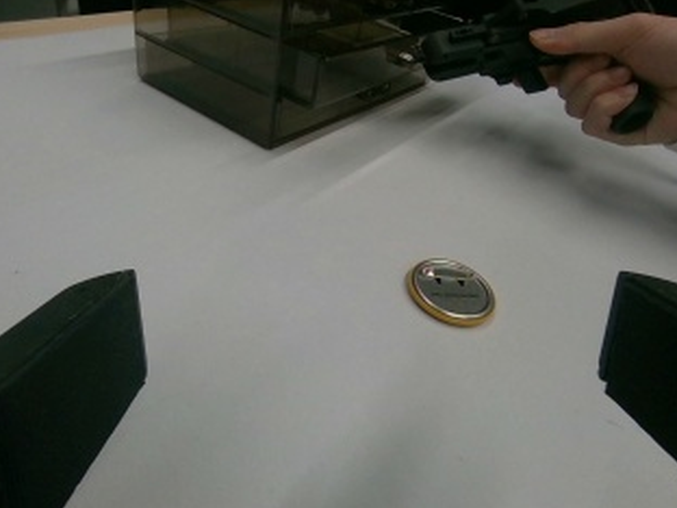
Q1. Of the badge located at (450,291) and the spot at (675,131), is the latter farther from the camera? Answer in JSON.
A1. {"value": true}

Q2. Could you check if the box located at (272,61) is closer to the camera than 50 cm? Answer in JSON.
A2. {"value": true}

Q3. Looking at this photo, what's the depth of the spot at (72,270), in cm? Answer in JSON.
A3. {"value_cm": 19.9}

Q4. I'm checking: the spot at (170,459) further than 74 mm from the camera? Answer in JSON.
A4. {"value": true}

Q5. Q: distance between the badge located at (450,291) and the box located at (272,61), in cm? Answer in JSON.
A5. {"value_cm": 16.7}

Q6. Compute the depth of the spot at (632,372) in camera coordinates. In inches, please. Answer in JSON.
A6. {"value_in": 3.2}

